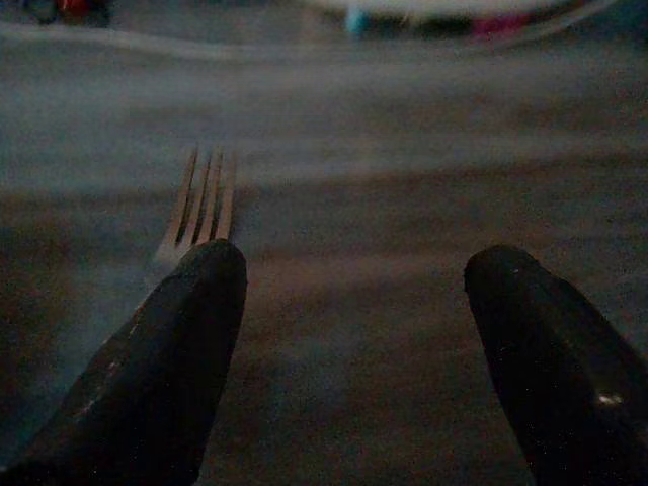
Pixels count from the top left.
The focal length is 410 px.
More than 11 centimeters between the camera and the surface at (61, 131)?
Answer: yes
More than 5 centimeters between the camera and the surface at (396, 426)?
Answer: yes
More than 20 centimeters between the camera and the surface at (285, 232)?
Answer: no
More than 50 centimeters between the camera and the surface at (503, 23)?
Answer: no
